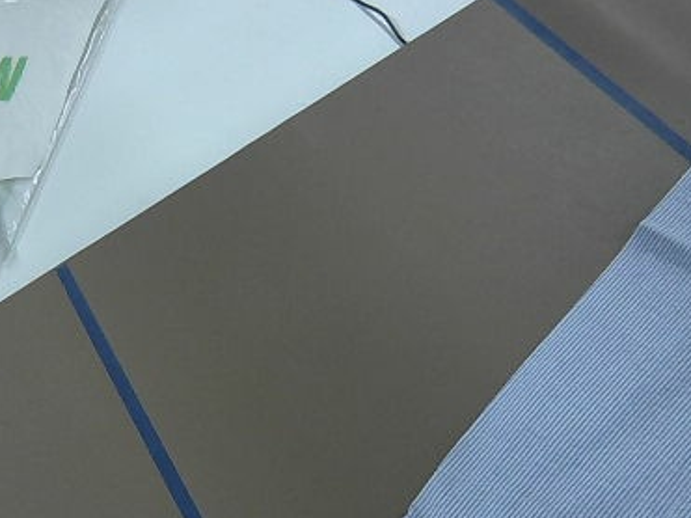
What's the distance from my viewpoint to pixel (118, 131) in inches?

33.7 in

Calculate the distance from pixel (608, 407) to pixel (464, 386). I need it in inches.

3.3 in

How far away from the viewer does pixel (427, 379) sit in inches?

21.5 in

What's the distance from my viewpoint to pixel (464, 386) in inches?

21.2 in

